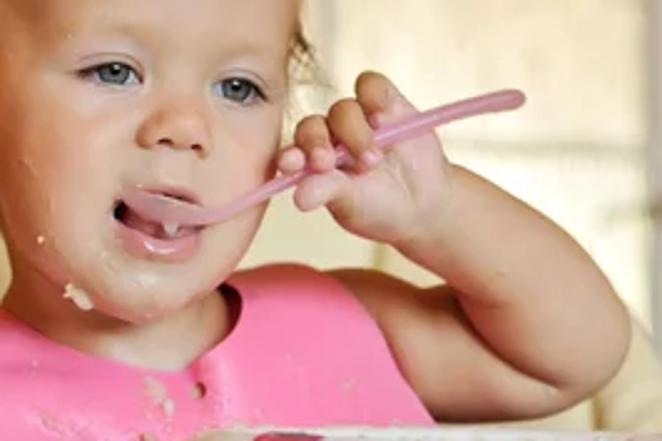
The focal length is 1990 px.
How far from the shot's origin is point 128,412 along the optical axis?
88cm

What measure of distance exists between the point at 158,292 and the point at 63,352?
3.3 inches

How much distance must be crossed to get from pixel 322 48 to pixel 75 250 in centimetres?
121

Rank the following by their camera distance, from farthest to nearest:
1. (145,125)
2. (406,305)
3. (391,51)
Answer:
(391,51) > (406,305) > (145,125)

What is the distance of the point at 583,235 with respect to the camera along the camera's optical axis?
213cm

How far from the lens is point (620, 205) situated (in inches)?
85.0

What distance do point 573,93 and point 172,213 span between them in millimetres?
1363

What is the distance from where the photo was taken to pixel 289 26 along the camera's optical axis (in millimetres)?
899

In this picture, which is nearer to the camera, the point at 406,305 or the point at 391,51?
the point at 406,305

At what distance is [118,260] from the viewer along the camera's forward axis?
84 cm

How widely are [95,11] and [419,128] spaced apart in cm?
15

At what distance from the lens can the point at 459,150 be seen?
209cm

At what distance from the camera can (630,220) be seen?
2.16 meters

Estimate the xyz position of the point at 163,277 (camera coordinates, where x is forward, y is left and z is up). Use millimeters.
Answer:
(847, 72, -24)

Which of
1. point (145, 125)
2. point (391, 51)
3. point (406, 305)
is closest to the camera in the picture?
point (145, 125)

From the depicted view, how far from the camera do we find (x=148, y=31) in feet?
2.76

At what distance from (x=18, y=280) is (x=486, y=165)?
1.21 meters

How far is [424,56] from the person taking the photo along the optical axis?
210 centimetres

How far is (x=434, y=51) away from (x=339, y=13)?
4.3 inches

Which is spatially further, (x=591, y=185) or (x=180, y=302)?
(x=591, y=185)

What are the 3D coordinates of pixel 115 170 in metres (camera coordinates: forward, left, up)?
(0.83, 0.09, 0.02)

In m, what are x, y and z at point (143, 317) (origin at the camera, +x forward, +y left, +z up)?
(0.86, 0.08, -0.04)
